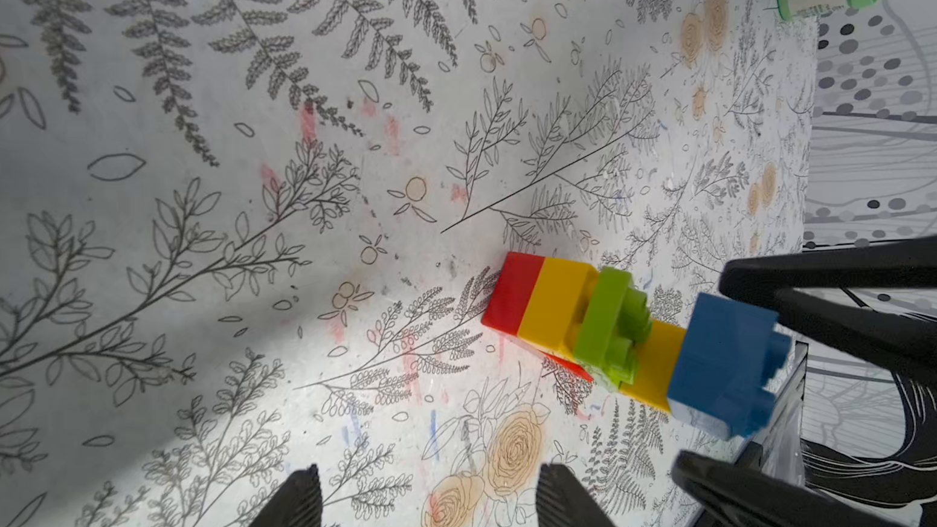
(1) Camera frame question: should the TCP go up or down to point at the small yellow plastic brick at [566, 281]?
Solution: up
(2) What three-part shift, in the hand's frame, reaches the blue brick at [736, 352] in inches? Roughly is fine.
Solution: right by 3 / up by 1 / forward by 1
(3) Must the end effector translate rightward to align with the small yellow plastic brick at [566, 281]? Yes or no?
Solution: yes
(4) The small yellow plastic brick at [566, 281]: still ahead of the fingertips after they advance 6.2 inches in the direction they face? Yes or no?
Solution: no
